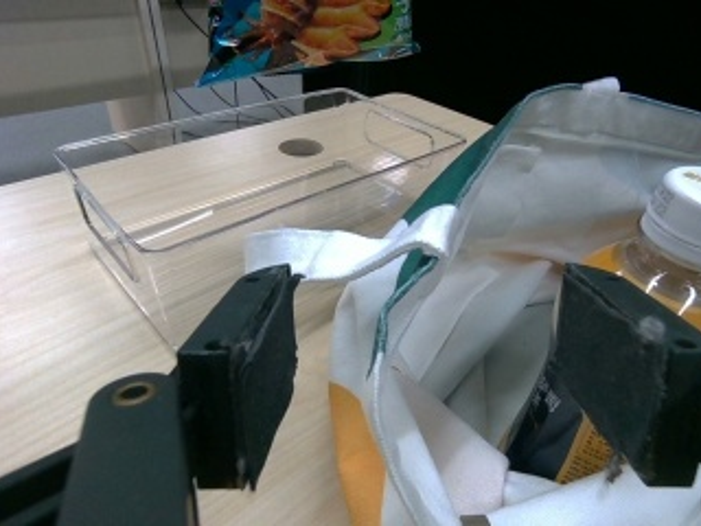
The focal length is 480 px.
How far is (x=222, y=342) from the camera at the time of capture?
71 millimetres

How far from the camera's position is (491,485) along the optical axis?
182mm

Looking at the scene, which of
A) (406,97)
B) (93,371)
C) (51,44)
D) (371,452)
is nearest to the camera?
(371,452)

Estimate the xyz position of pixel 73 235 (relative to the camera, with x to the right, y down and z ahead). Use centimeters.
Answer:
(-21.1, -2.1, 38.1)

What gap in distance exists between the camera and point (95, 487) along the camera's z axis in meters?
0.050

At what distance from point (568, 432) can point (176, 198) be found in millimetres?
375

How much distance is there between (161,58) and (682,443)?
5.707 ft

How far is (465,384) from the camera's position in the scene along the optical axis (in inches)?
10.51

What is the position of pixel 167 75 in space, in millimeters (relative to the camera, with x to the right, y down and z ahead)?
(-581, -600, 1569)

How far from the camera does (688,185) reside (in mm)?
122

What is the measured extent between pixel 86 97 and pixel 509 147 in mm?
1544

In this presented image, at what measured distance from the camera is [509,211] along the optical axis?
0.287 m

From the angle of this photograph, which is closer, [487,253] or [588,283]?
[588,283]

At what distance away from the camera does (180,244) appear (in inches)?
9.70

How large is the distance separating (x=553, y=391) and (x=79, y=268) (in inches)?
12.66

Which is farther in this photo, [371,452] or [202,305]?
[202,305]

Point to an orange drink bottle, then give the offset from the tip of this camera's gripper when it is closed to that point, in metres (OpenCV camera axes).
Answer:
[693, 272], offset (0.077, -0.005, 0.013)

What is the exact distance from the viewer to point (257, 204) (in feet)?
1.423
